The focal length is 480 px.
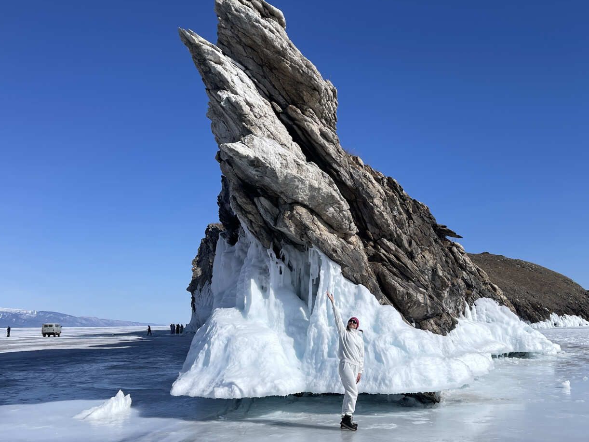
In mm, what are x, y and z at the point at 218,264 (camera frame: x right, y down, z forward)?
(-3316, 1900, 21194)

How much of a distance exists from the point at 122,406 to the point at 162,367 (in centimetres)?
1074

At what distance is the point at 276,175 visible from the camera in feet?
44.0

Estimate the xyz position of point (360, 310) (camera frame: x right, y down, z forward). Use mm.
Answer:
(1932, 2591, 13708)

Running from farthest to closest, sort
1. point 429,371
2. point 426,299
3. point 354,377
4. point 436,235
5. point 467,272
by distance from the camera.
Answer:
point 467,272 → point 436,235 → point 426,299 → point 429,371 → point 354,377

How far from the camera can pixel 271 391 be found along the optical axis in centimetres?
1155

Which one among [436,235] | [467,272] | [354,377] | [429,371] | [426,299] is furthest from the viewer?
[467,272]

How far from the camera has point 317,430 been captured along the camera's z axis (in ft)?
32.4

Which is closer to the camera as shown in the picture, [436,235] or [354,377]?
[354,377]

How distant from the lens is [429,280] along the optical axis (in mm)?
18032

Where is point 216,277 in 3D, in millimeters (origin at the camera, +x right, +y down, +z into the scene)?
(-3409, 2485, 21117)

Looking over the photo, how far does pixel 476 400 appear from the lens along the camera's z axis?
13142mm

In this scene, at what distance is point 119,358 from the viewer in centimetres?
2854

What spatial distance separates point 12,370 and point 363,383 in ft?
59.0

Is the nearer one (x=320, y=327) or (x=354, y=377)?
(x=354, y=377)

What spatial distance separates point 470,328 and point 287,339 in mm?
13841

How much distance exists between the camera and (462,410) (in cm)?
1172

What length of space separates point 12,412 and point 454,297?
19.1 meters

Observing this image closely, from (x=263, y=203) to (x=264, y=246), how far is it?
170 centimetres

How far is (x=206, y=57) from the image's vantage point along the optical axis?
15269 millimetres

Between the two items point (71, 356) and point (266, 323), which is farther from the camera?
point (71, 356)

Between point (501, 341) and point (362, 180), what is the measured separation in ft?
51.8

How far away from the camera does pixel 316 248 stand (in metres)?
14.2
